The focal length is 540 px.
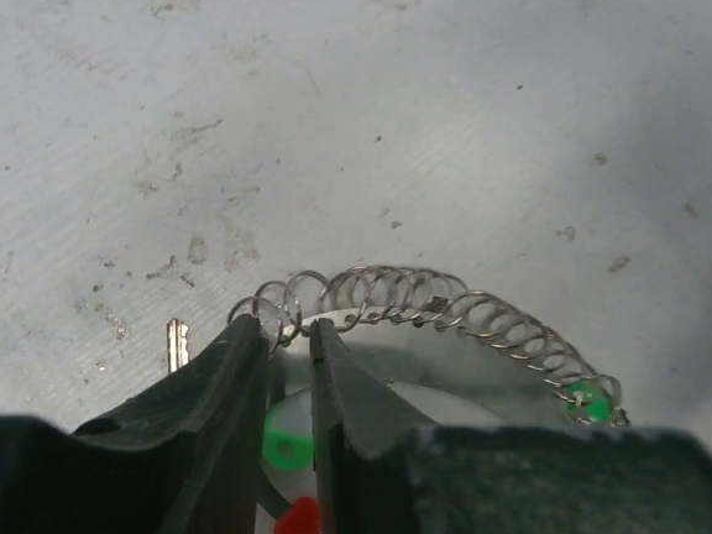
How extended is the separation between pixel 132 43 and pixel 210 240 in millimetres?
87

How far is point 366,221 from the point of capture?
20.8cm

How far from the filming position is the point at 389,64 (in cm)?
22.4

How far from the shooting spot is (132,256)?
0.188 meters

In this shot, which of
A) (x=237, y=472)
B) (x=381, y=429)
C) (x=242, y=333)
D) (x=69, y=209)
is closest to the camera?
(x=381, y=429)

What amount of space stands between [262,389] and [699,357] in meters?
0.179

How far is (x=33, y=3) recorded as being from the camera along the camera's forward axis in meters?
0.199

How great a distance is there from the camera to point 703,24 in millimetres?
258

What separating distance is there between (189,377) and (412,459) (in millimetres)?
71

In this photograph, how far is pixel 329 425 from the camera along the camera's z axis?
77 millimetres

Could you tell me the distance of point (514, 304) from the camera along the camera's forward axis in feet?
0.699

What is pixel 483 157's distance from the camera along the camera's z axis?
223mm

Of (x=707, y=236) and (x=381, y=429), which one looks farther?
(x=707, y=236)

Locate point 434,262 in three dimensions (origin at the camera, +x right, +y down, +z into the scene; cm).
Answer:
(3.0, -0.2, 21.0)

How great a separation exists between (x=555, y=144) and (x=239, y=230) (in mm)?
136

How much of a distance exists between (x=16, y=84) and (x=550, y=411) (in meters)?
0.236

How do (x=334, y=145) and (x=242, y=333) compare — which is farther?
(x=334, y=145)

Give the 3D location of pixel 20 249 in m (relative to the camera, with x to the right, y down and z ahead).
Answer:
(-0.121, -0.006, 0.181)

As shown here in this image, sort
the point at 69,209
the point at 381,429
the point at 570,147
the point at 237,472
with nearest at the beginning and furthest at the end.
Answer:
the point at 381,429
the point at 237,472
the point at 69,209
the point at 570,147

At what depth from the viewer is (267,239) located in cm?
19.9

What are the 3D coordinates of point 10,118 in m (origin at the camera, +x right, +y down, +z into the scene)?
(-0.130, -0.056, 0.189)

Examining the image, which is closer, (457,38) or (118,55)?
(118,55)

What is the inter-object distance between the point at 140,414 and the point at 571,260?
18.9 cm
